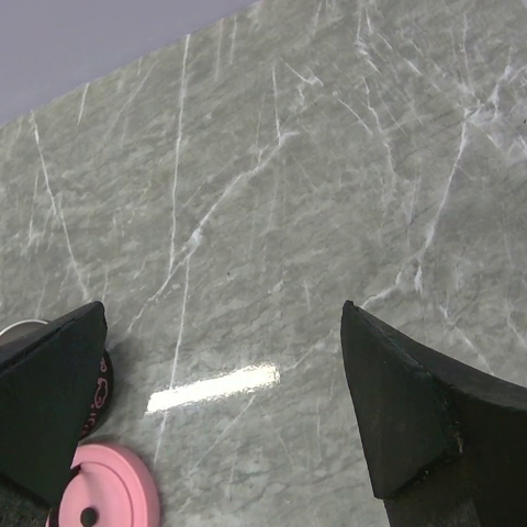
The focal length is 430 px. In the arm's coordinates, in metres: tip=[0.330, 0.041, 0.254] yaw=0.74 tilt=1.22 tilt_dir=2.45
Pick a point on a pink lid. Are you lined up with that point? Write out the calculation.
Pink lid: at (111, 493)
Spot straight below the gripper: (332, 367)
Offset right in the picture ≈ -0.197 m
Offset up in the picture ≈ -0.107 m
Picture right, in the arm's axes = (cos(yaw), sin(yaw)) = (cos(0.74), sin(0.74)) = (0.738, 0.674)
Picture up, in the arm's axes = (-sin(yaw), cos(yaw)) = (-0.674, 0.738)
Move = offset right × picture right + offset up × picture up = -0.197 × (0.738, 0.674) + (-0.107) × (-0.674, 0.738) = (-0.073, -0.212) m
New position = tip + move = (0.330, 0.041) + (-0.073, -0.212) = (0.257, -0.171) m
Distance to move = √((-0.073)² + (-0.212)²) = 0.224 m
Lined up (within 0.02 m)? 0.224 ≥ 0.02, so no
